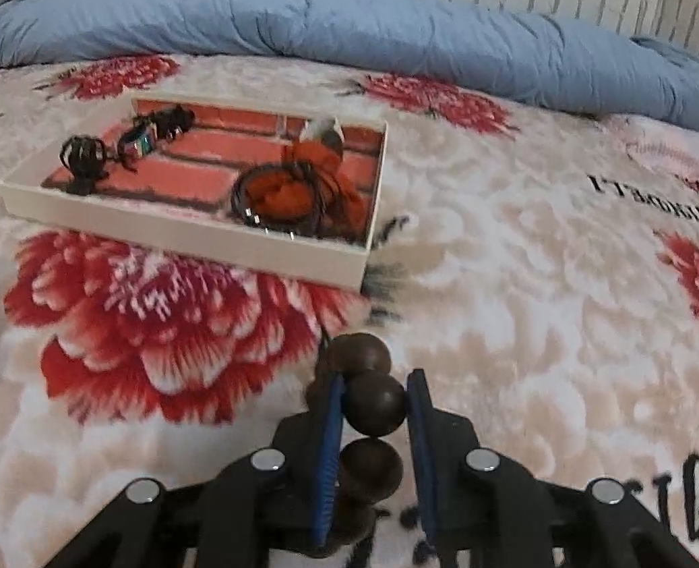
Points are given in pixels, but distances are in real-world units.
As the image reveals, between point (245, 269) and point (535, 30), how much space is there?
0.827m

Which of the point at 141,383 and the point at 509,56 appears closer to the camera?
the point at 141,383

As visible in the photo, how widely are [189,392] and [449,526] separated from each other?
0.179 m

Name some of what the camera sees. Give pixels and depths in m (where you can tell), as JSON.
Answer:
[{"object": "dark wooden bead bracelet", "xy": [375, 401]}, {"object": "floral fleece blanket", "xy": [540, 303], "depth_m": 0.286}]

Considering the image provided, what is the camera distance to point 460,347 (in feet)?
0.829

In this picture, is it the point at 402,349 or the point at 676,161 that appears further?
the point at 676,161

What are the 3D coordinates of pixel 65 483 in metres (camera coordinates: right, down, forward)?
(-0.140, 0.098, 0.150)

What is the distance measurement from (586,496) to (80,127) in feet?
1.626

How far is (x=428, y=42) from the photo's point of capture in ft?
2.240

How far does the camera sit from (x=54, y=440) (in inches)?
6.48

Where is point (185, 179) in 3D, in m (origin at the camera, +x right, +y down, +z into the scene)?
(-0.152, -0.095, 0.352)

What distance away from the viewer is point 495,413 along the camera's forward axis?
0.709 feet

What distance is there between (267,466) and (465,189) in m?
0.372

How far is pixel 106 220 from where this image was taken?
267 millimetres

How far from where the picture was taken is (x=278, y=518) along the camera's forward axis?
6.4cm

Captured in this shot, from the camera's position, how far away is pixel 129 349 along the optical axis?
21.7 centimetres

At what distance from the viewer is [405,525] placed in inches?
6.62

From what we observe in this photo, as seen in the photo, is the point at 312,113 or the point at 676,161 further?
the point at 676,161
